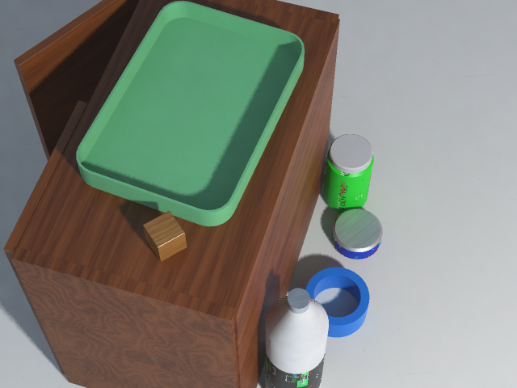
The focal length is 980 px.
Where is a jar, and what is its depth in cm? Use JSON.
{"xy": [348, 172], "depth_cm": 160.7}
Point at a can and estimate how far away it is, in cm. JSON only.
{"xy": [356, 234], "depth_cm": 165.6}
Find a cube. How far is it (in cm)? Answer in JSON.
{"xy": [165, 236], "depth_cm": 117.4}
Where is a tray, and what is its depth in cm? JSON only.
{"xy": [192, 112], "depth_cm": 131.2}
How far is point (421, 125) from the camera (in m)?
1.816
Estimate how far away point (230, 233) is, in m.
1.218
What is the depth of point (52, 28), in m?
1.945
